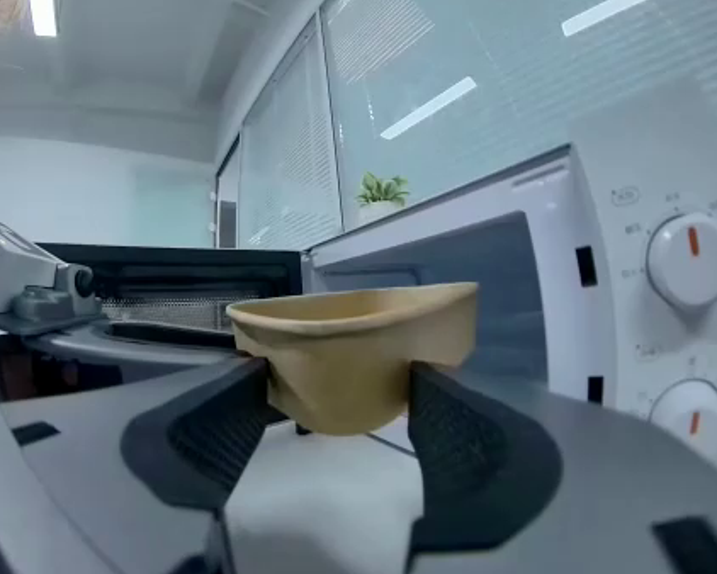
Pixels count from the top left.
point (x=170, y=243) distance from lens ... 1978 millimeters
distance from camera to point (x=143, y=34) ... 1139 millimeters
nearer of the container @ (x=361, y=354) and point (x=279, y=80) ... the container @ (x=361, y=354)
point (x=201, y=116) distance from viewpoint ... 2164 millimeters
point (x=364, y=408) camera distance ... 99 millimeters
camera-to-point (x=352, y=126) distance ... 707 millimeters
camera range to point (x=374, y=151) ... 648 millimeters
